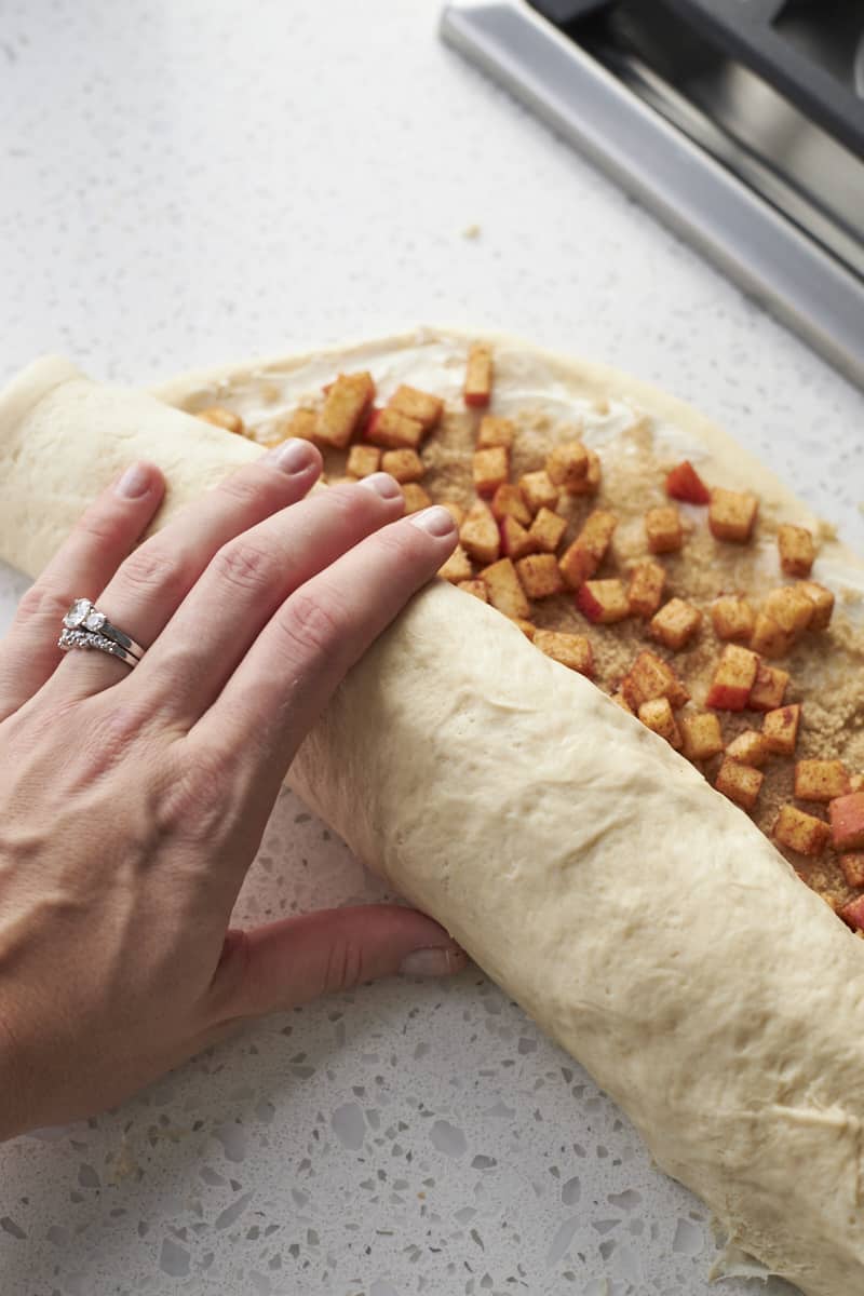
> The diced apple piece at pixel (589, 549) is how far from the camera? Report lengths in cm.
45.0 centimetres
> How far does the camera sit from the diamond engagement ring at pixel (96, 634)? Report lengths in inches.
14.9 inches
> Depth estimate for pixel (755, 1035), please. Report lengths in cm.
36.1 centimetres
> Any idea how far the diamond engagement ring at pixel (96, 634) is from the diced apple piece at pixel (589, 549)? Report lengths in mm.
136 millimetres
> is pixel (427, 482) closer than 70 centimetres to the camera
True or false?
True
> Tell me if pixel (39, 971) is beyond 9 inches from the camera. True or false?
True
